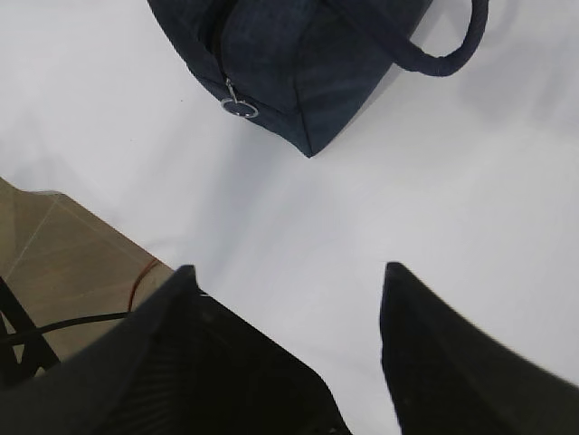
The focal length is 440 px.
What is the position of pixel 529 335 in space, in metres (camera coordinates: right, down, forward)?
(0.179, 0.101, 0.336)

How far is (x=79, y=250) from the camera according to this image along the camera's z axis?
1.327 m

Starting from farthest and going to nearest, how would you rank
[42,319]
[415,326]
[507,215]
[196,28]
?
[42,319], [507,215], [196,28], [415,326]

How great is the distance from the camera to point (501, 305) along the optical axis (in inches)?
13.54

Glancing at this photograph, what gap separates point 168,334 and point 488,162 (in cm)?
33.0

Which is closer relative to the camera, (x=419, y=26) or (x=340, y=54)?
(x=340, y=54)

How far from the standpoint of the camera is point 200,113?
436mm

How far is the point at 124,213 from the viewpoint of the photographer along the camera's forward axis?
1.453 ft

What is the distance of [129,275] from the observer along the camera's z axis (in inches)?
49.84

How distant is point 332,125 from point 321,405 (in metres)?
0.229

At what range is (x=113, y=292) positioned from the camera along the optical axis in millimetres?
1275

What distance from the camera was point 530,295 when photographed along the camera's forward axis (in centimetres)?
34.0

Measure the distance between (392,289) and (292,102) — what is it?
0.208m

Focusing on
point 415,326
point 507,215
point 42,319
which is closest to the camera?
point 415,326

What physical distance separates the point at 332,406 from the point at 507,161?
9.59 inches

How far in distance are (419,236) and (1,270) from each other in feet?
4.804

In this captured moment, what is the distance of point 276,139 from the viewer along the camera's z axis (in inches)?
16.17

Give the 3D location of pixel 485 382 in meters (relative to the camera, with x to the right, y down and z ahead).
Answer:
(0.029, 0.028, 0.068)

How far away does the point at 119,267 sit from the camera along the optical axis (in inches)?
50.30

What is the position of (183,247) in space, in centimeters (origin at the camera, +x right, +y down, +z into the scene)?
(-10.3, 4.4, 42.0)

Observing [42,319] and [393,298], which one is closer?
[393,298]

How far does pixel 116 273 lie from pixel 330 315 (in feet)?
3.465

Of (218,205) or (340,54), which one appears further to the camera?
(218,205)
